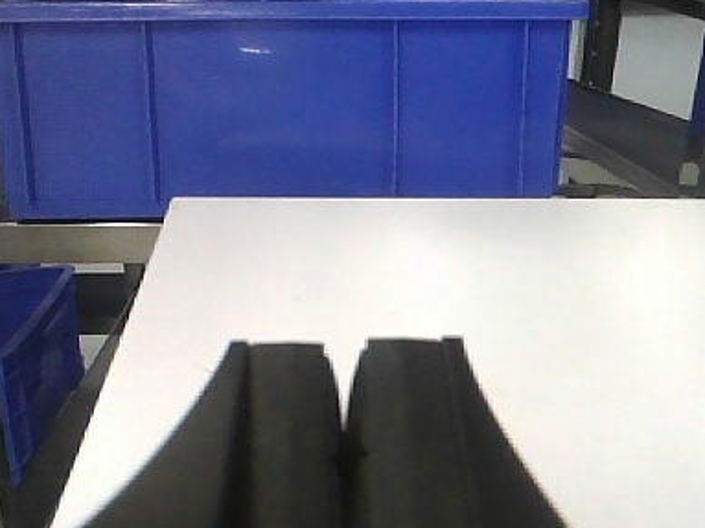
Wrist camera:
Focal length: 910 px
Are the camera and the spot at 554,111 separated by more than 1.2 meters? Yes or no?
No
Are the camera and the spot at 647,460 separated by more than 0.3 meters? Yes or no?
Yes
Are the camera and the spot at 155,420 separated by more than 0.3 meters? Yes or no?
Yes
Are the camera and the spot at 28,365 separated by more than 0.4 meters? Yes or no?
Yes
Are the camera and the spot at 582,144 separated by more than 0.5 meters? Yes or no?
Yes
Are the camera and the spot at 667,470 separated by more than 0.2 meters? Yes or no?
Yes
